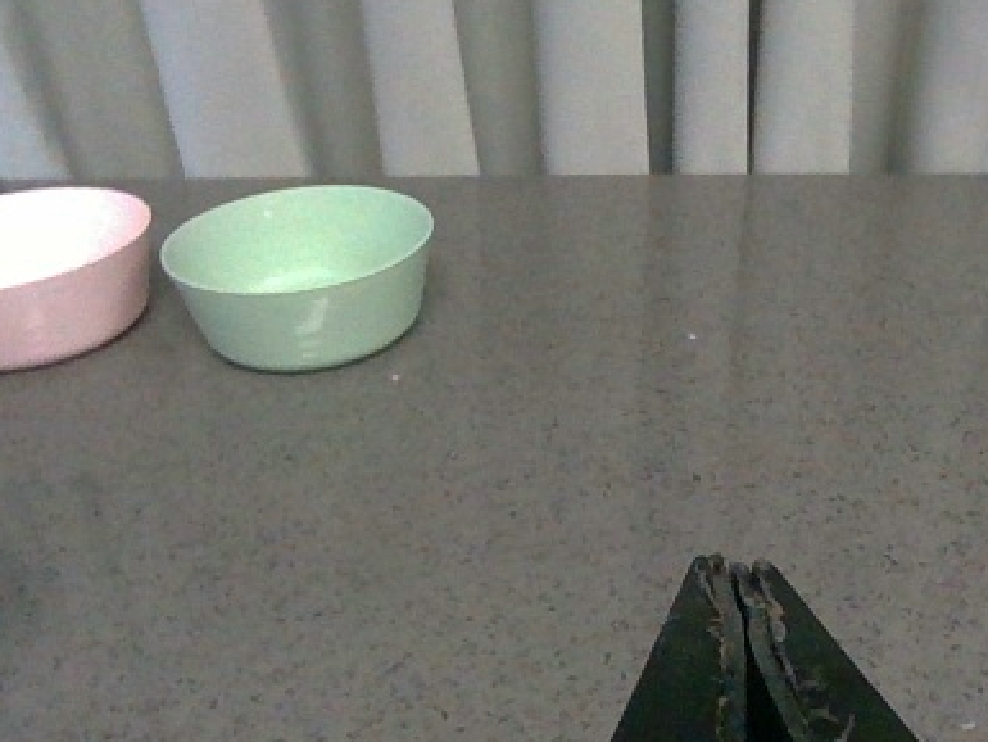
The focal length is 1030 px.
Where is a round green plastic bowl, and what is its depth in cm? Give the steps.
Pixel: (298, 306)
Opposite edges: (179, 292), (424, 265)
Size in the image = sqrt((424 - 179)**2 + (292 - 265)**2) = 246 px
True size ~ 9.8 cm
Depth = focal length * true size / size in the image = 1030 * 9.8 / 246 = 41.0 cm
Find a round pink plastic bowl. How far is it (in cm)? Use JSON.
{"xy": [50, 299], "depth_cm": 41.7}
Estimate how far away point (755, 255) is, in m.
0.525
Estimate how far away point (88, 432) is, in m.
0.394
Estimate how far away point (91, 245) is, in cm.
49.1
